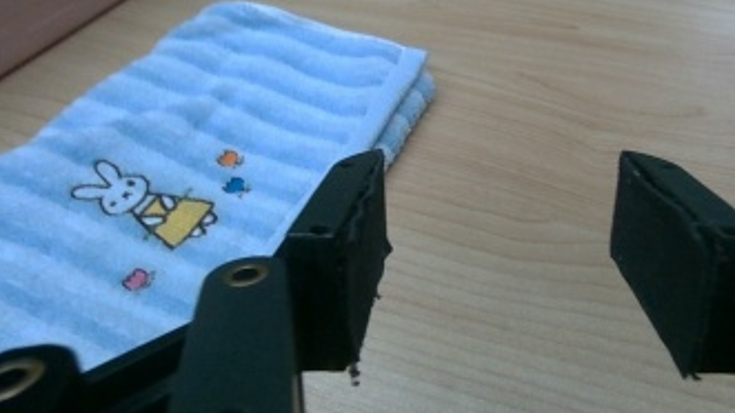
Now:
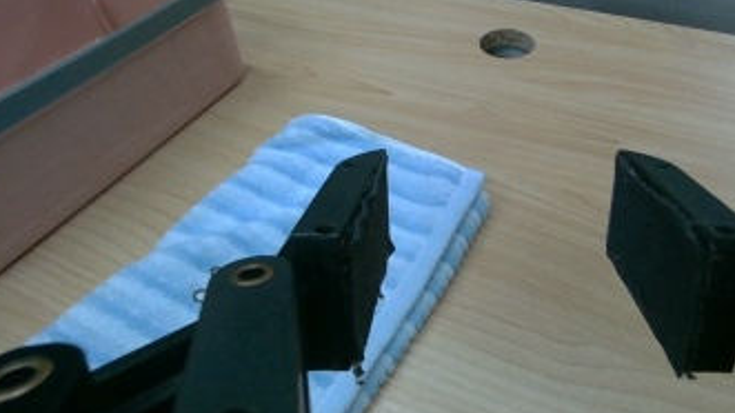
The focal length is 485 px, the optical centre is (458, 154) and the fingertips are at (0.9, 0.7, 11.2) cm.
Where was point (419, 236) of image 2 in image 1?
[352, 118]
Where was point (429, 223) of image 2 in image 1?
[363, 103]
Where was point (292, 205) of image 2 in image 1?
[199, 93]
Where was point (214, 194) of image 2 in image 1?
[103, 85]
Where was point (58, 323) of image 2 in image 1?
out of view
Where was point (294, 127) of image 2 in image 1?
[204, 14]
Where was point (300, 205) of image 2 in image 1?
[211, 95]
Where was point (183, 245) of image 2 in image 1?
[57, 137]
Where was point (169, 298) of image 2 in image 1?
[37, 195]
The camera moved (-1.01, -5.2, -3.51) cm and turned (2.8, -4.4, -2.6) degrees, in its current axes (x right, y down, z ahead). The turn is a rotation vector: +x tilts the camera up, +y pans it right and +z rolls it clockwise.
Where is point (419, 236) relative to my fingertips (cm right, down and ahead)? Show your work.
Match in image 1: (352, 118)
Lens distortion: small
Without the rotation = (352, 118) rotated by (-2.8, 4.4, 2.6) degrees = (392, 138)
Disparity in y = 138 - 236 = -98 px
Pixels from centre = 138 - 154 = -16 px
Depth = (focal length × move down - pixels from centre × move ahead) / disparity = (485 × (-5.2) - (-16) × (-3.51)) / (-98) = (-2522 - 56.16) / (-98) = -2578.16 / (-98) = 26.3 cm
Right of the camera = (x - centre x) × depth / focal length = (419 - 458) × 26.3 / 485 = -2.1 cm
Down from the camera = (y - centre y) × depth / focal length = (236 - 154) × 26.3 / 485 = 4.4 cm
From the fingertips = (right, down, depth) - fingertips = (-2.1, 4.4, 26.3) - (0.9, 0.7, 11.2) = (-3.0, 3.7, 15.1) cm
Between the fingers? no
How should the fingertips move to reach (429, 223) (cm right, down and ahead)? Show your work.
Match in image 1: (363, 103)
Lens distortion: small
Without the rotation = (363, 103) rotated by (-2.8, 4.4, 2.6) degrees = (403, 124)
Disparity in y = 124 - 223 = -99 px
Pixels from centre = 124 - 154 = -30 px
Depth = (focal length × move down - pixels from centre × move ahead) / disparity = (485 × (-5.2) - (-30) × (-3.51)) / (-99) = (-2522 - 105.3) / (-99) = -2627.3 / (-99) = 26.5 cm
Right of the camera = (x - centre x) × depth / focal length = (429 - 458) × 26.5 / 485 = -1.6 cm
Down from the camera = (y - centre y) × depth / focal length = (223 - 154) × 26.5 / 485 = 3.8 cm
From the fingertips = (right, down, depth) - fingertips = (-1.6, 3.8, 26.5) - (0.9, 0.7, 11.2) = (-2.5, 3.1, 15.3) cm
Between the fingers? no
